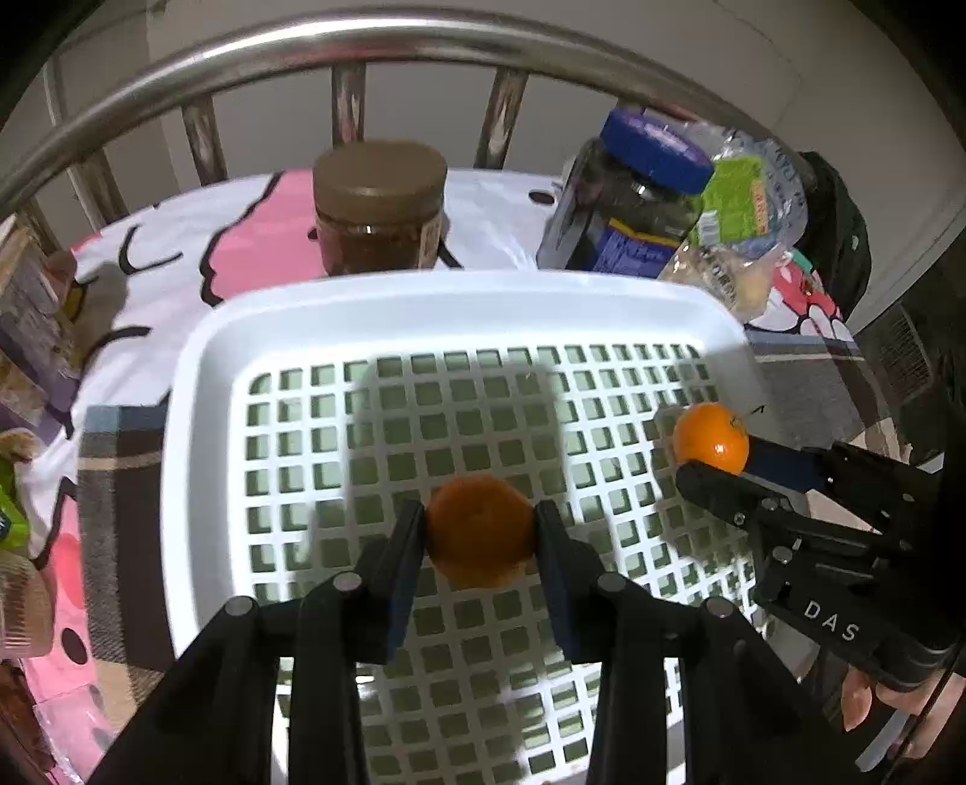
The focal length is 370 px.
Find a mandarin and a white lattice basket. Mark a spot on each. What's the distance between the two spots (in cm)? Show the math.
Mandarin: pixel (481, 532), depth ~ 10.1 cm
White lattice basket: pixel (422, 301), depth ~ 15.8 cm
Gap across the image ~ 8.7 cm
Depth gap = 15.8 - 10.1 = 5.7 cm
Straight-line distance = sqrt(gap across the image**2 + depth gap**2) = sqrt(8.7**2 + 5.7**2) = 10.4 cm
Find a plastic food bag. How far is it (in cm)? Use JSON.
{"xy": [742, 229], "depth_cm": 18.8}
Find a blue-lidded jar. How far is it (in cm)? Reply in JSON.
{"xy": [628, 193], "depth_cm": 14.6}
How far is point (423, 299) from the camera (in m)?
0.158
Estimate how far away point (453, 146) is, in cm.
29.5
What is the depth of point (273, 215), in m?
0.214
